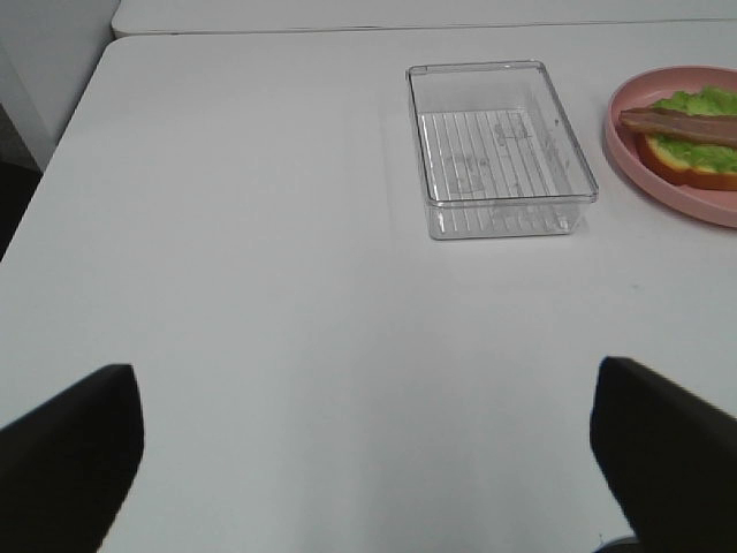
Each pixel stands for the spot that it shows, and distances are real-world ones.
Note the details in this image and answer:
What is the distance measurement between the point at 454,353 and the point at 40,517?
33.8 cm

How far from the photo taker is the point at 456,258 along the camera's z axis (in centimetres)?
46.0

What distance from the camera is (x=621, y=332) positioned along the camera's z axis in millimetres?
415

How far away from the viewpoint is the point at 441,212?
44.6 centimetres

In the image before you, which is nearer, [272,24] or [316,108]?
[316,108]

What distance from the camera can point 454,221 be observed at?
455 mm

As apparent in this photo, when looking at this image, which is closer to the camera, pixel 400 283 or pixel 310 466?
pixel 310 466

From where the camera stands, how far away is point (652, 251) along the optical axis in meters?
0.464

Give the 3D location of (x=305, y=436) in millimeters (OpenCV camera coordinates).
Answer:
(-39, 118, 364)

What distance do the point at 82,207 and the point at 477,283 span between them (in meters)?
0.342

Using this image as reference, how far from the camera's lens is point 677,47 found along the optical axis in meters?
0.657

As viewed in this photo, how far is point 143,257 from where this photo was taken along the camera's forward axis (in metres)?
0.460

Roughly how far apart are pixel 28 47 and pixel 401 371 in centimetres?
44.6

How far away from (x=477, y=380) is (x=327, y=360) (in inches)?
4.10

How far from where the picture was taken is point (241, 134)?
22.12 inches

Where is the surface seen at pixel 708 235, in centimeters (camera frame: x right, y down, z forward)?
(28.3, -1.3, 47.5)

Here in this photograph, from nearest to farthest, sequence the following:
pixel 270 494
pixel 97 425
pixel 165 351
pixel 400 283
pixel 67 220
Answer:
pixel 97 425 → pixel 270 494 → pixel 165 351 → pixel 400 283 → pixel 67 220

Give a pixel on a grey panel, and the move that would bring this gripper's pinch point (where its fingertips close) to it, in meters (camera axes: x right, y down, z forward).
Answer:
[46, 59], offset (-0.309, -0.217, 0.433)
